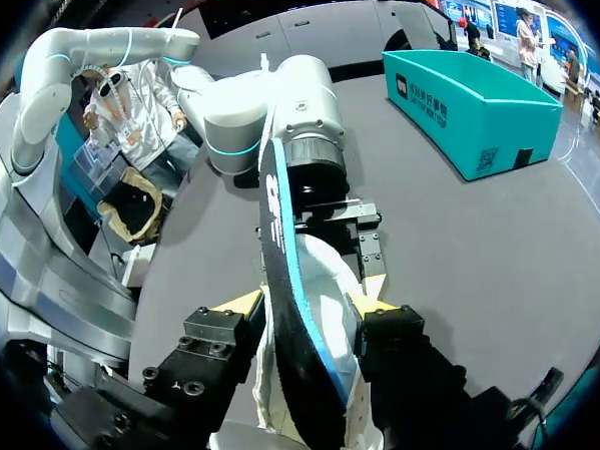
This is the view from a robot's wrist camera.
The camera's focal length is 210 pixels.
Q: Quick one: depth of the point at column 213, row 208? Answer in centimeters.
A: roughly 40.4cm
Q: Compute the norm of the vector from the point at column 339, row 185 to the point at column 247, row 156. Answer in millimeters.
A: roughly 214mm
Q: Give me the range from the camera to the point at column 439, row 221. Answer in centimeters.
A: roughly 23.8cm
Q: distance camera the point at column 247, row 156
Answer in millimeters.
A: roughly 340mm
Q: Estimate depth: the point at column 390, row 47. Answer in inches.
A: roughly 62.1in
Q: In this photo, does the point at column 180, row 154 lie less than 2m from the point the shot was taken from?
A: yes
